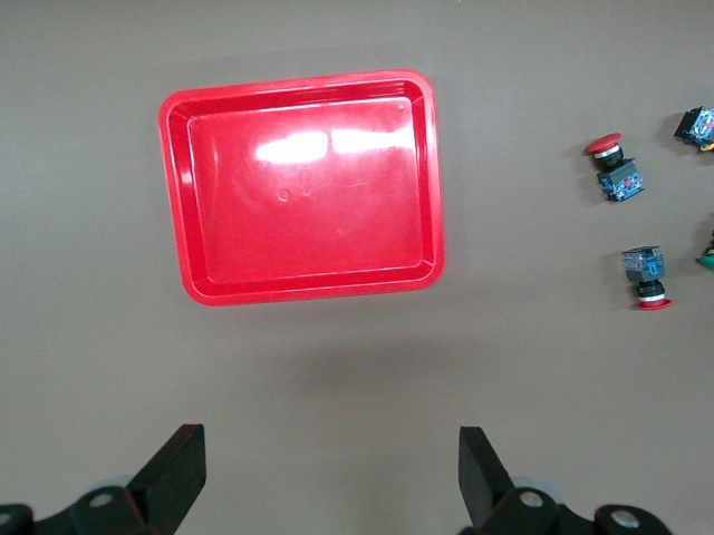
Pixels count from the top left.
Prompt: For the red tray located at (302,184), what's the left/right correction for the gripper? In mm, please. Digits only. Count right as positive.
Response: -64

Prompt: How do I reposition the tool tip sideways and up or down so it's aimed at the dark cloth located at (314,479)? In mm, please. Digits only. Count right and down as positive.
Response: not in this picture

